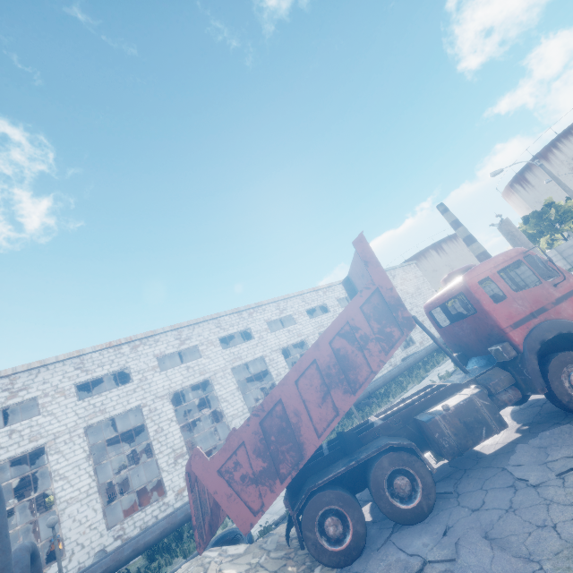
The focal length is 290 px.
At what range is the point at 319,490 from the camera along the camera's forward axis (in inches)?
232

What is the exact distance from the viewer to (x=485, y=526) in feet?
15.2

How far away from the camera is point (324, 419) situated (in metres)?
6.07

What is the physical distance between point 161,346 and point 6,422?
1464 centimetres

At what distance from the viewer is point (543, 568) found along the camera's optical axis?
3.53m

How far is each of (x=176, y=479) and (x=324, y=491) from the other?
47.1ft

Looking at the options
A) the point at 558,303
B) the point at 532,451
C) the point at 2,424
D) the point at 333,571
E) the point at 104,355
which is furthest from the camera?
the point at 2,424

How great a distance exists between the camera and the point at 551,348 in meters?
6.59

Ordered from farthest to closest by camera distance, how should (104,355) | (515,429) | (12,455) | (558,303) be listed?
(104,355)
(12,455)
(515,429)
(558,303)

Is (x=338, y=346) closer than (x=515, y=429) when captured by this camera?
Yes

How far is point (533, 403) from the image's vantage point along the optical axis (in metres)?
7.89

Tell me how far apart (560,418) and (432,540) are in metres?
4.24

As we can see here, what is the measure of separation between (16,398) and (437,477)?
777 inches

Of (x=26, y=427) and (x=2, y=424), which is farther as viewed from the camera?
(x=2, y=424)

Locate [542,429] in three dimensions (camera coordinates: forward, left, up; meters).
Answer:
(6.45, -5.76, -3.22)

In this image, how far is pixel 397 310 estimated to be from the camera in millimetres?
6641

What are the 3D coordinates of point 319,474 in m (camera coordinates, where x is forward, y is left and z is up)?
(6.30, -0.72, -4.12)

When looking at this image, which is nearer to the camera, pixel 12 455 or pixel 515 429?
pixel 515 429

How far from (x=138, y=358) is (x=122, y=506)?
28.0 ft

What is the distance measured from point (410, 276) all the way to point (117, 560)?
1507 inches

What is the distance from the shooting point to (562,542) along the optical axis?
3729mm

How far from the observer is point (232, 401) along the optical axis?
65.3 ft

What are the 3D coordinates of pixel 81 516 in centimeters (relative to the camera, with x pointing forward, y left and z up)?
(1393, 999, -1117)
